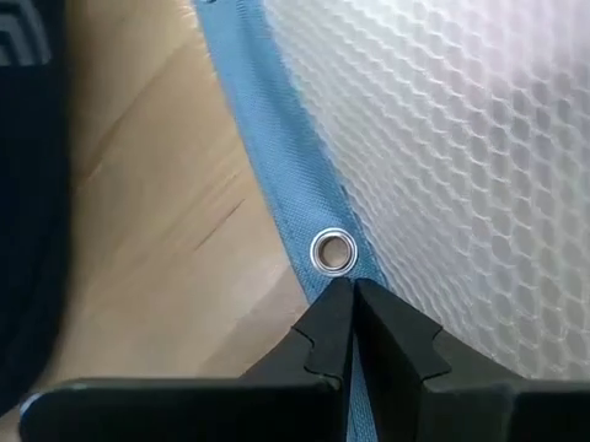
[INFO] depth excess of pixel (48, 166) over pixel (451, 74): 0.03 m
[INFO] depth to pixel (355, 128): 0.11 m
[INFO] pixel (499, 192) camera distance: 0.10 m
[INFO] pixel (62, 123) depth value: 0.14 m
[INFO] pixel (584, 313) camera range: 0.09 m
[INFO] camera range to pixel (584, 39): 0.09 m
